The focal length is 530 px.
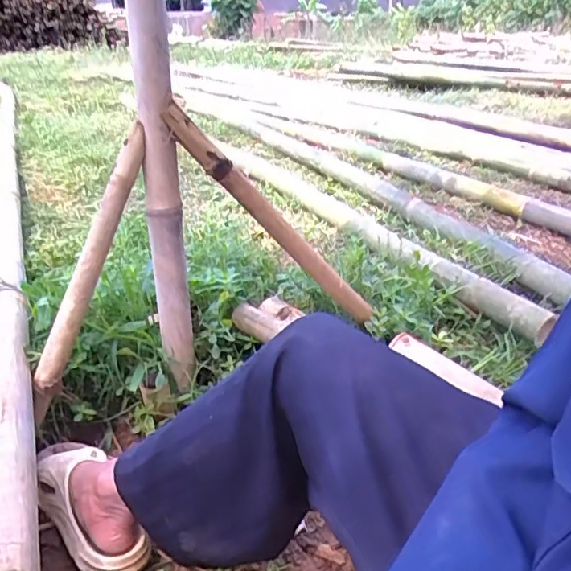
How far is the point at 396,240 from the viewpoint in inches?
53.55

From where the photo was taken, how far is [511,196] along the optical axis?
166.3cm

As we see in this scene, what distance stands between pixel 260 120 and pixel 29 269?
5.149 feet

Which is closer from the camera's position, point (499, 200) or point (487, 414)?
point (487, 414)

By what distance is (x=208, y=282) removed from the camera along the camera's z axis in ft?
3.474

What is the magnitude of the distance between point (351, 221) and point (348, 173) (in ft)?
1.388

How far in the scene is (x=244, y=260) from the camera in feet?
3.856

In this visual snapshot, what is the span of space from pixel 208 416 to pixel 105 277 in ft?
1.364

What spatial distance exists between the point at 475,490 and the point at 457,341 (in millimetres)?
804

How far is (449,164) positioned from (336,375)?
1.714m

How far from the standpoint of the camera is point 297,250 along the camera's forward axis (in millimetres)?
949

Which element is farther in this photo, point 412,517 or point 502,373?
point 502,373

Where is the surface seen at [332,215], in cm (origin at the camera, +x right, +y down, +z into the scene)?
(14.4, -21.5, 160.7)

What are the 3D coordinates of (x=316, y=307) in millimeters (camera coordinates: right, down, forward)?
(66, 47, 1124)

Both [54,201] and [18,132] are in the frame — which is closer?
[54,201]

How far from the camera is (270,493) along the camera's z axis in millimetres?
621

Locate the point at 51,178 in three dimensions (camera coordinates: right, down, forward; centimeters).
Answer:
(-82.1, -37.6, 184.2)

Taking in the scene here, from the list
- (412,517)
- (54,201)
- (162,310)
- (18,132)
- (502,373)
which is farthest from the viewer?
(18,132)

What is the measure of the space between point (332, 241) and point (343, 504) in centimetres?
102.5

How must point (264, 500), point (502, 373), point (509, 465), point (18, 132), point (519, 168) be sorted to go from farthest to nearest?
1. point (18, 132)
2. point (519, 168)
3. point (502, 373)
4. point (264, 500)
5. point (509, 465)

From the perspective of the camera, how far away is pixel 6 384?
2.434 feet

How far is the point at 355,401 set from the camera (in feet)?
1.593

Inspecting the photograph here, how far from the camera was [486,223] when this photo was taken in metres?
1.604
